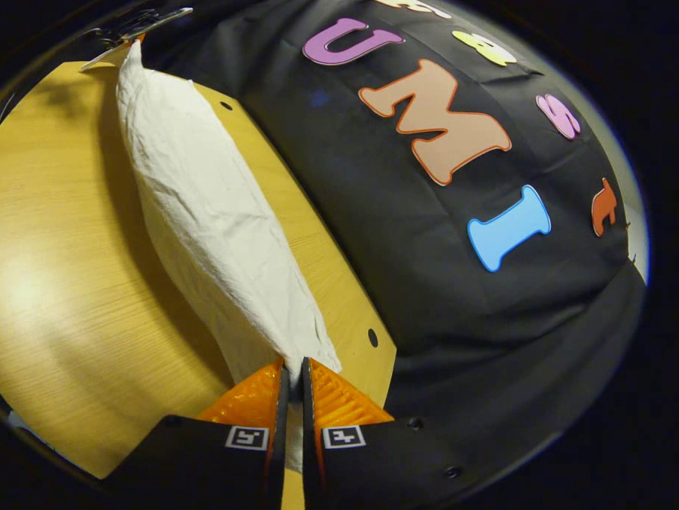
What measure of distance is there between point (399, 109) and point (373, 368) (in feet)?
2.383

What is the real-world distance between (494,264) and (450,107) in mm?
474

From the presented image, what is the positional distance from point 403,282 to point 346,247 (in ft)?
0.641

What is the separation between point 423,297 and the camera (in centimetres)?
63.9

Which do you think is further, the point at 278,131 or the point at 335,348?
the point at 278,131

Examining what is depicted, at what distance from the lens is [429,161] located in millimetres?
526

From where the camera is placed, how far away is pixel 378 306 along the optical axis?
2.277 ft

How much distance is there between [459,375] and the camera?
66.5 cm

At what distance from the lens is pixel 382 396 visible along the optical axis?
0.477 m

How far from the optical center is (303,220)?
560 millimetres

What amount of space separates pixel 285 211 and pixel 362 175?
0.777 ft

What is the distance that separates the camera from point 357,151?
0.570 meters

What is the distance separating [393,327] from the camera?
27.67 inches

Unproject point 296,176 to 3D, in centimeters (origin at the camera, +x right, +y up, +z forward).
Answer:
(-11.9, 26.1, 65.5)

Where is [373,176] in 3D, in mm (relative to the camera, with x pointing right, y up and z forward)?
(94, 226, 581)

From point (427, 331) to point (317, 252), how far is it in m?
0.445

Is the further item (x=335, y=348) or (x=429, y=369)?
(x=429, y=369)

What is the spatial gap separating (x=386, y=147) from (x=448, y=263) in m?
0.370

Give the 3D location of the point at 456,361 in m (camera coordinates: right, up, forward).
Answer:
(0.415, -0.393, 0.663)

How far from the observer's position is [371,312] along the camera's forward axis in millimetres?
659

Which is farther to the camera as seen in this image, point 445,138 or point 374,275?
point 374,275
